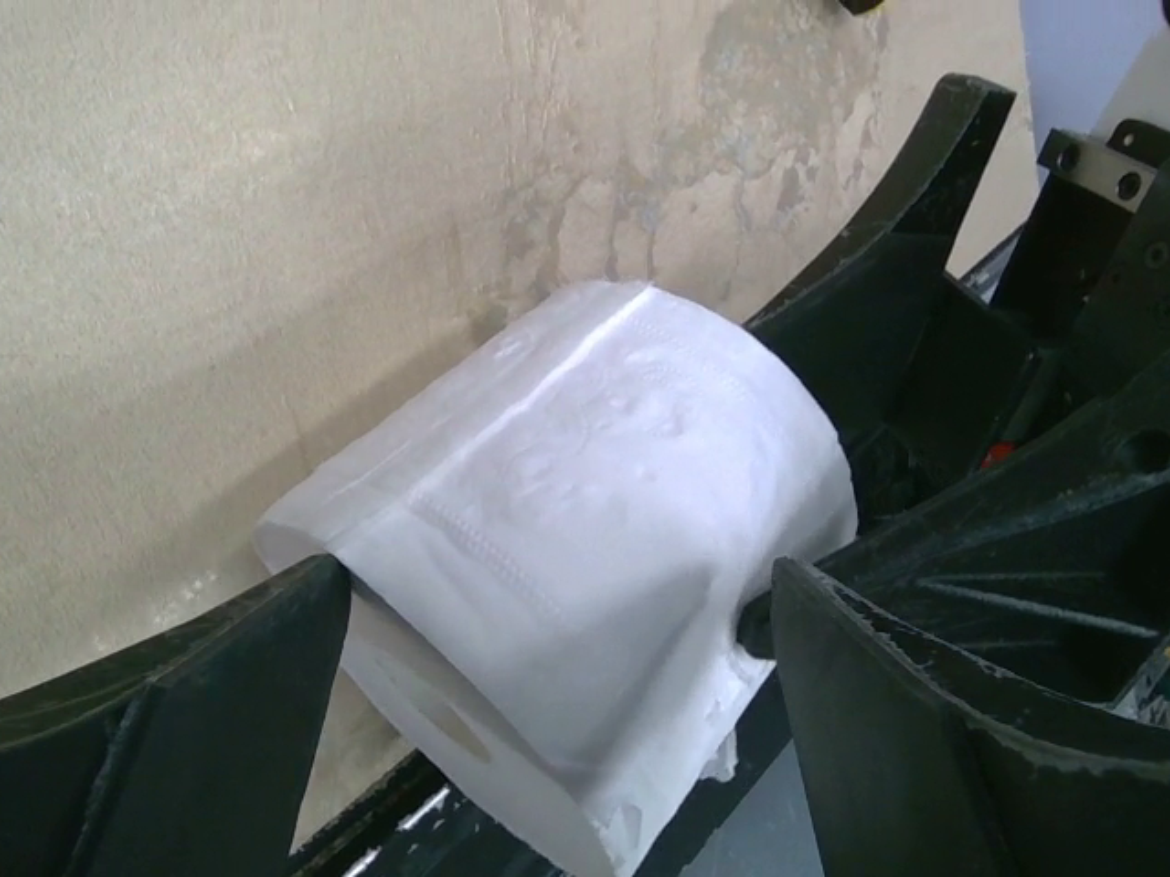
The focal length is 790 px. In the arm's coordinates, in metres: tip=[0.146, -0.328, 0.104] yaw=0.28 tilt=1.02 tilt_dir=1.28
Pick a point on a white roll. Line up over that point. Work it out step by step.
White roll: pixel (598, 475)
Where the gripper would land: (558, 572)
Offset right in the picture ~ 0.011 m
Offset up in the picture ~ 0.018 m
Picture right, in the arm's axes = (cos(yaw), sin(yaw)) = (cos(0.28), sin(0.28)) = (0.961, 0.276)
Picture up, in the arm's axes = (-sin(yaw), cos(yaw)) = (-0.276, 0.961)
Move = offset right * picture right + offset up * picture up = 0.011 * (0.961, 0.276) + 0.018 * (-0.276, 0.961) = (0.006, 0.020) m
Target = tip + move = (0.146, -0.328) + (0.006, 0.020) = (0.152, -0.308) m
Length of the move = sqrt(0.006**2 + 0.020**2) = 0.021 m
Lined up to begin with (within 0.02 m)? 0.021 >= 0.02, so no
